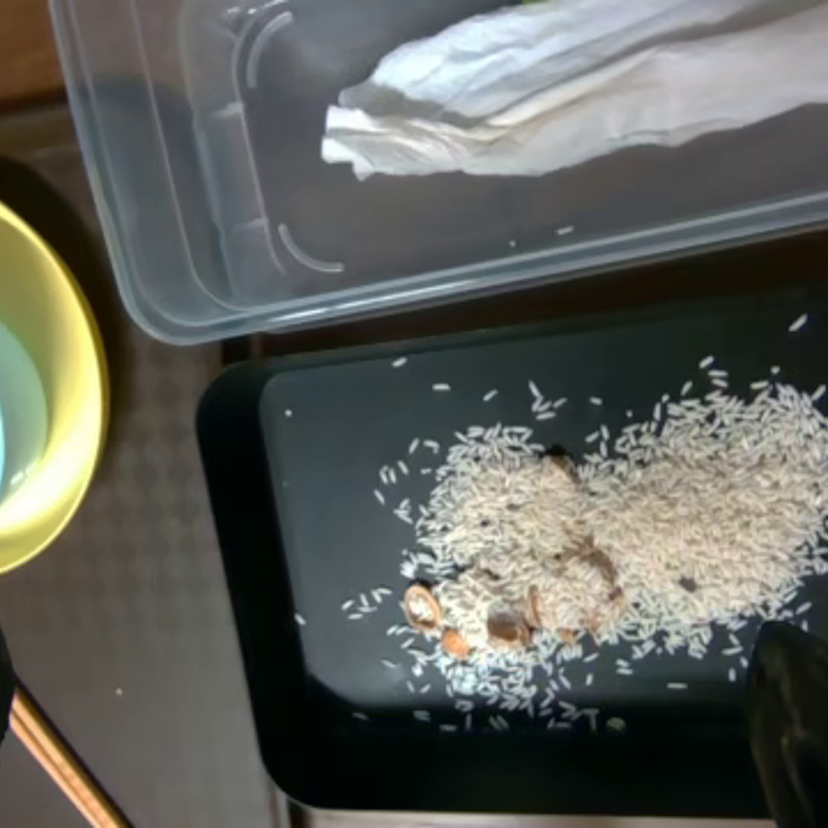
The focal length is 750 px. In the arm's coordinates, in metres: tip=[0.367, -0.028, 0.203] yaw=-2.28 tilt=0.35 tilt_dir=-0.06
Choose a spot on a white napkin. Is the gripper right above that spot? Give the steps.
White napkin: at (555, 81)
Where the gripper would land: (485, 419)
Gap right in the image ≈ 0.022 m
Gap up in the image ≈ 0.120 m
Image right, in the arm's axes = (cos(yaw), sin(yaw)) = (cos(-2.28), sin(-2.28)) = (-0.651, -0.759)
Image up, in the arm's axes = (-sin(yaw), cos(yaw)) = (0.759, -0.651)
Move = gap right × image right + gap up × image up = 0.022 × (-0.651, -0.759) + 0.120 × (0.759, -0.651) = (0.077, -0.095) m
Target = tip + move = (0.367, -0.028) + (0.077, -0.095) = (0.444, -0.123) m
Length of the move = √(0.077² + (-0.095)²) = 0.122 m
Lined up (within 0.02 m)? 0.122 ≥ 0.02, so no
